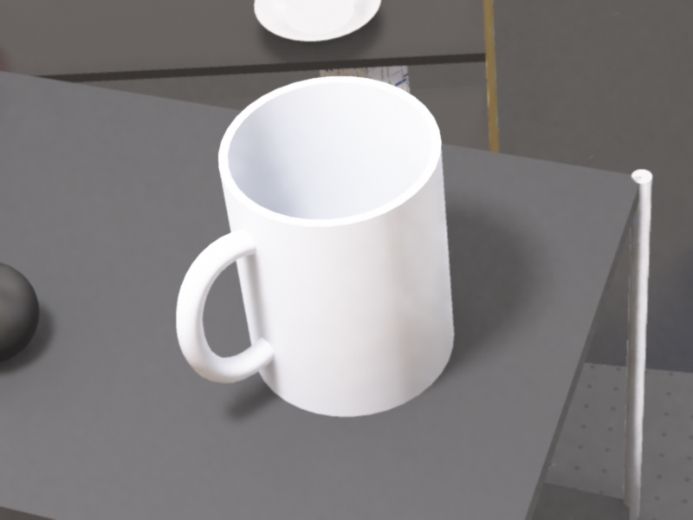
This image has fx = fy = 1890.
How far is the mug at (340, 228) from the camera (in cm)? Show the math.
Physical size ~ 13.5 cm
Endpoints: (292, 403), (382, 82)
Size in pixels = sqrt((382 - 292)**2 + (403 - 82)**2) = 333 px
Distance from the camera = focal length * physical size / size in pixels = 1890 * 13.5 / 333 = 76.6 cm
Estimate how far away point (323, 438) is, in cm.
75.6
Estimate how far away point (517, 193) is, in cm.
84.5
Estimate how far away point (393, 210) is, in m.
0.691
